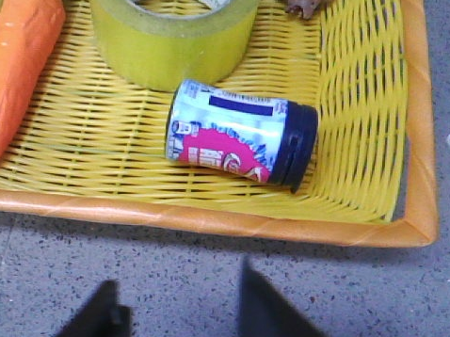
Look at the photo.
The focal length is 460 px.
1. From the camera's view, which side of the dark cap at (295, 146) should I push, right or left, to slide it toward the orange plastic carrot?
Right.
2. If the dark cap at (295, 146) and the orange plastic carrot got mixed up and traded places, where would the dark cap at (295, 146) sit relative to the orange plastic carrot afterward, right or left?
Left.
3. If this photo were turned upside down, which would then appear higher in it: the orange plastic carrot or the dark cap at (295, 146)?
The dark cap.
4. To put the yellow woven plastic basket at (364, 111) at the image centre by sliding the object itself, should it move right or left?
Left.
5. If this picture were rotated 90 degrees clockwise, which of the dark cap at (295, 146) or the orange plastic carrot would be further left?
The dark cap.
